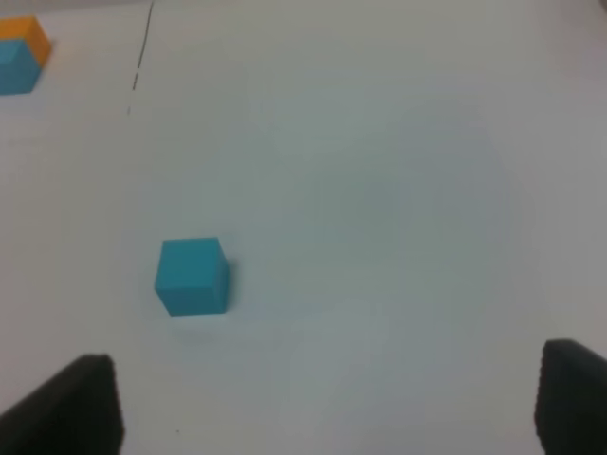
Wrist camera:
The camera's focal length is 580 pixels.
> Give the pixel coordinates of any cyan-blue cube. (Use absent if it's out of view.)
(193, 276)
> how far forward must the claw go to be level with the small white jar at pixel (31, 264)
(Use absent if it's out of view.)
absent
